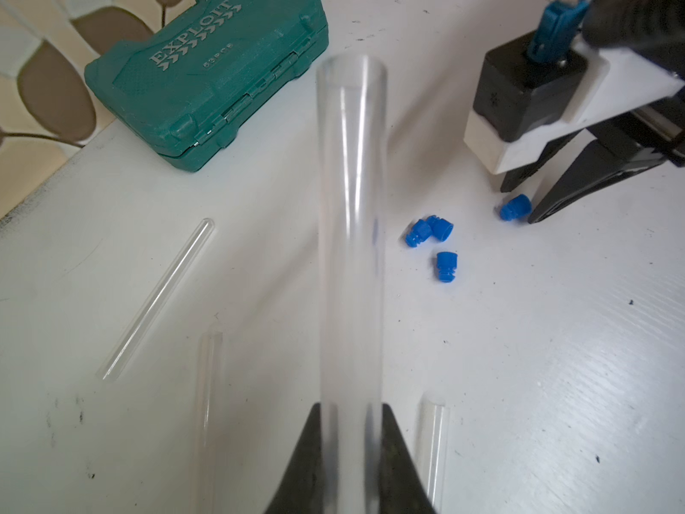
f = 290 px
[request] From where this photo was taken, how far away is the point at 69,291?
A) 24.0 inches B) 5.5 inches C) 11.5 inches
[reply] C
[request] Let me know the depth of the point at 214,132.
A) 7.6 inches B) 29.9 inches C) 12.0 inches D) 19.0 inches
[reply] C
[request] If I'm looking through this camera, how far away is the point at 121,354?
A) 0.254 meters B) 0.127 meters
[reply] A
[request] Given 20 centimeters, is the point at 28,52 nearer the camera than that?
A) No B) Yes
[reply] A
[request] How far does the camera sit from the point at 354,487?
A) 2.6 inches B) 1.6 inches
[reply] A
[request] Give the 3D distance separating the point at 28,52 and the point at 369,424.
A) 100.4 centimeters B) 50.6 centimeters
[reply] B
